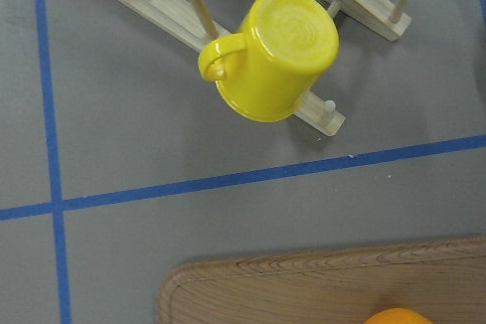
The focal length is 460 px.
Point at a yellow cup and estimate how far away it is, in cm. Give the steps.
Pixel: (263, 68)
Opposite edges: (226, 100), (324, 10)
Size in the image = √((324 − 226)² + (100 − 10)²) = 133 px
True size ≈ 9.5 cm
Depth = focal length × true size ÷ size in the image = 460 × 9.5 ÷ 133 = 32.9 cm
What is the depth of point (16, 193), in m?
0.420
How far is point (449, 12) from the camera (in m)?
0.404
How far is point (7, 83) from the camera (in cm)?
43.3
